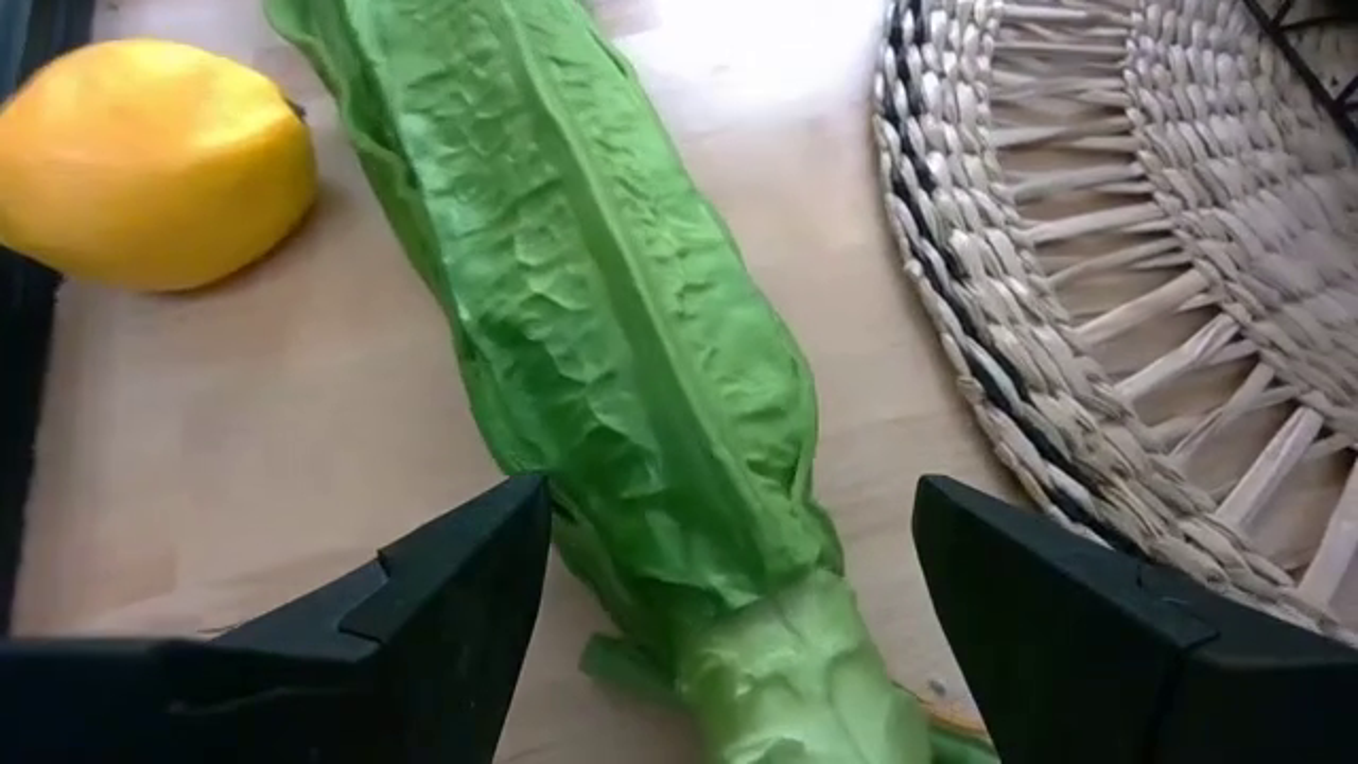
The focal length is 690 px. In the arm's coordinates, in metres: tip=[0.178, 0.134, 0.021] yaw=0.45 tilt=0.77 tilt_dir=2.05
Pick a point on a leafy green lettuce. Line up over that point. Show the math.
Leafy green lettuce: pixel (616, 404)
Going straight down, the gripper lands at: (746, 507)
Error right in the picture ≈ -0.021 m
Error up in the picture ≈ 0.014 m
Picture right, in the arm's axes = (cos(yaw), sin(yaw)) = (cos(0.45), sin(0.45)) = (0.900, 0.435)
Picture up, in the arm's axes = (-sin(yaw), cos(yaw)) = (-0.435, 0.900)
Move = error right * picture right + error up * picture up = -0.021 * (0.900, 0.435) + 0.014 * (-0.435, 0.900) = (-0.025, 0.003) m
Target = tip + move = (0.178, 0.134) + (-0.025, 0.003) = (0.153, 0.137) m
Length of the move = sqrt((-0.025)^2 + 0.003^2) = 0.025 m
Lined up before moving (within 0.02 m)? 0.025 >= 0.02, so no
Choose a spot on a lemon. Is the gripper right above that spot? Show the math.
Lemon: pixel (147, 158)
Going straight down, the gripper lands at: (746, 507)
Error right in the picture ≈ -0.126 m
Error up in the picture ≈ 0.077 m
Picture right, in the arm's axes = (cos(yaw), sin(yaw)) = (cos(0.45), sin(0.45)) = (0.900, 0.435)
Picture up, in the arm's axes = (-sin(yaw), cos(yaw)) = (-0.435, 0.900)
Move = error right * picture right + error up * picture up = -0.126 * (0.900, 0.435) + 0.077 * (-0.435, 0.900) = (-0.147, 0.014) m
Target = tip + move = (0.178, 0.134) + (-0.147, 0.014) = (0.031, 0.148) m
Length of the move = sqrt((-0.147)^2 + 0.014^2) = 0.148 m
Lined up (within 0.02 m)? 0.148 >= 0.02, so no
